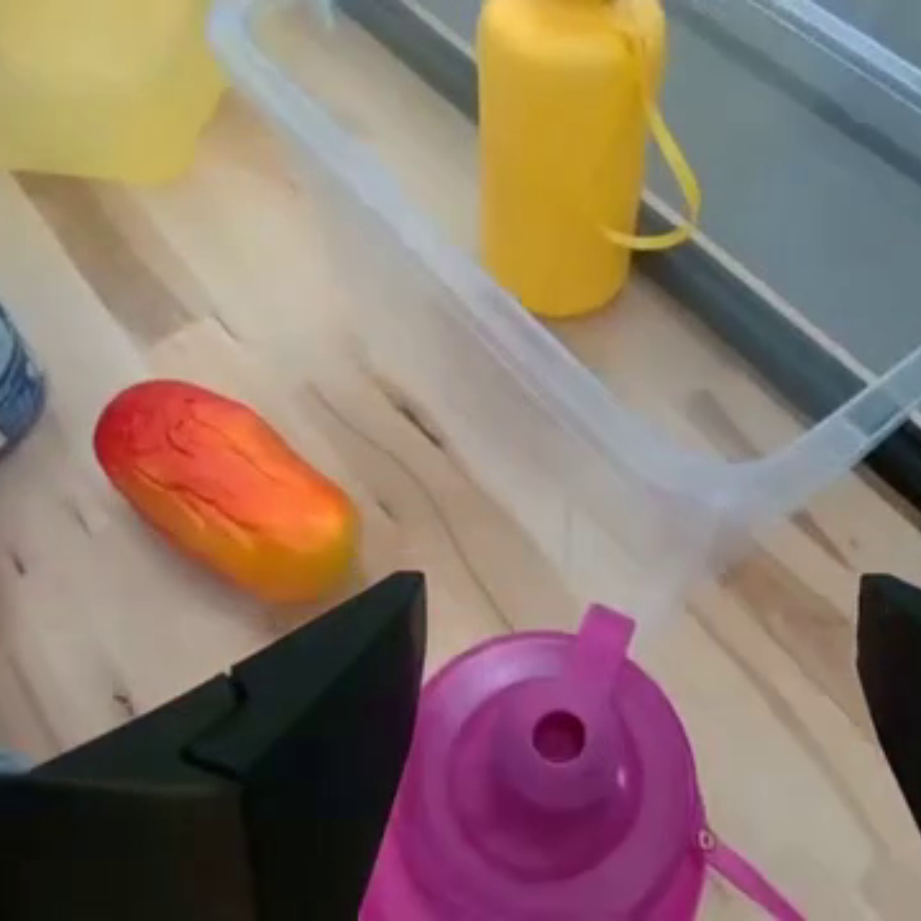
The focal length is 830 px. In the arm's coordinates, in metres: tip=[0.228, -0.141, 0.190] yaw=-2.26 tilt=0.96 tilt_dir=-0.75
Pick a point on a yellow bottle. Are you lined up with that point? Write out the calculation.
Yellow bottle: at (571, 52)
Spot straight below the gripper: (550, 869)
Offset right in the picture ≈ -0.003 m
Offset up in the picture ≈ 0.245 m
Picture right, in the arm's axes = (cos(yaw), sin(yaw)) = (cos(-2.26), sin(-2.26)) = (-0.636, -0.772)
Picture up, in the arm's axes = (-sin(yaw), cos(yaw)) = (0.772, -0.636)
Move = offset right × picture right + offset up × picture up = -0.003 × (-0.636, -0.772) + 0.245 × (0.772, -0.636) = (0.191, -0.154) m
New position = tip + move = (0.228, -0.141) + (0.191, -0.154) = (0.419, -0.295) m
Length of the move = √(0.191² + (-0.154)²) = 0.245 m
Lined up (within 0.02 m)? 0.245 ≥ 0.02, so no
